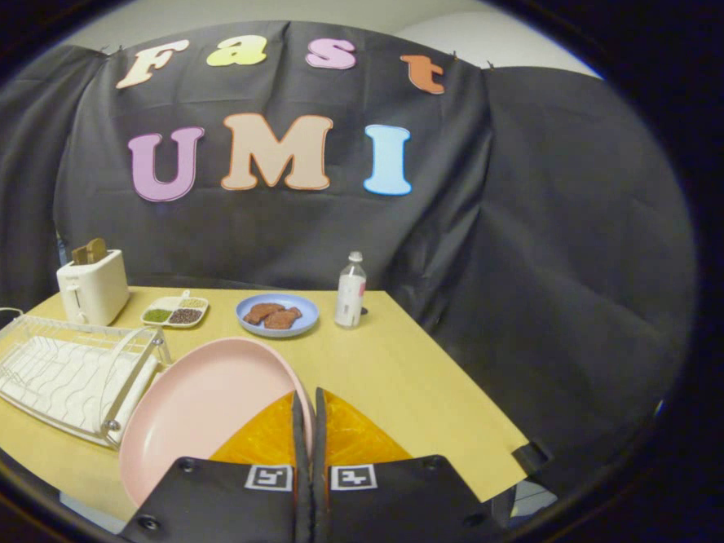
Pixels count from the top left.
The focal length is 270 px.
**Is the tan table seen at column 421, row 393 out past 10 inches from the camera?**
Yes.

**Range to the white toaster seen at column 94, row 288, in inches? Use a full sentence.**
From where the picture was taken, the white toaster seen at column 94, row 288 is about 14.4 inches away.

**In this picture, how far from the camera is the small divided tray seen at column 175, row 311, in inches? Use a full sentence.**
The camera is separated from the small divided tray seen at column 175, row 311 by 21.7 inches.

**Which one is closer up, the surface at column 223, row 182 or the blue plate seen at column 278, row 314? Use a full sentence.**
Between the surface at column 223, row 182 and the blue plate seen at column 278, row 314, the one that comes first in depth is the blue plate seen at column 278, row 314.

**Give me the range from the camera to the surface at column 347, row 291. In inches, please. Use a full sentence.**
Relative to the camera, the surface at column 347, row 291 sits at a depth of 23.9 inches.

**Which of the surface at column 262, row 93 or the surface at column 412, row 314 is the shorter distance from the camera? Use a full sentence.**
The nearer to the camera, of the surface at column 262, row 93 and the surface at column 412, row 314, is the surface at column 262, row 93.

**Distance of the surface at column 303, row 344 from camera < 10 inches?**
No.

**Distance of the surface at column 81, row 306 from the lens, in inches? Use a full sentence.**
The estimated depth of the surface at column 81, row 306 from the camera is 13.5 inches.

